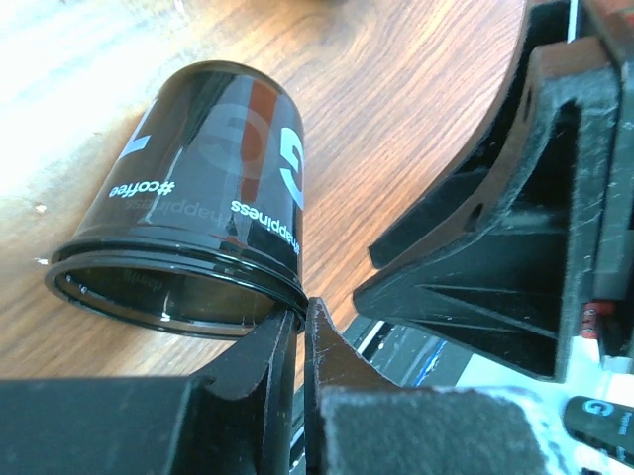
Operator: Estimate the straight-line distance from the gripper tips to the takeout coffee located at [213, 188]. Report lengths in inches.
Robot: About 2in.
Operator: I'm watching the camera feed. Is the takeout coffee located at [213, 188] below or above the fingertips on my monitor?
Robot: Above.
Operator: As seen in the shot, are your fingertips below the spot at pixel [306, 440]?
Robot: No.
